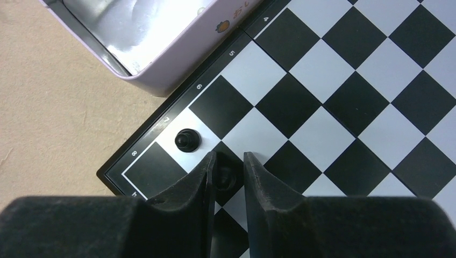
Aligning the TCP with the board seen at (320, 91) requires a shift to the right.
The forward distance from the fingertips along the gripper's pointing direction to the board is 36 millimeters.
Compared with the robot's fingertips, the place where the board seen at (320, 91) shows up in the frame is higher.
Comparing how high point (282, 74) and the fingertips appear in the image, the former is higher.
